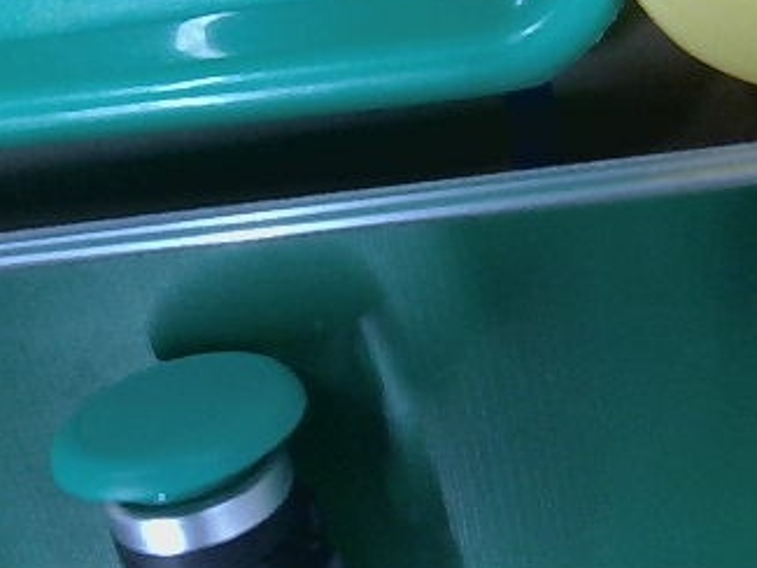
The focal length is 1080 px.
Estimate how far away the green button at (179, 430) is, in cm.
16.3
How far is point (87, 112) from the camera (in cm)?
21.7
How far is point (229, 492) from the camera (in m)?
0.159
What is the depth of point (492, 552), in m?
0.177
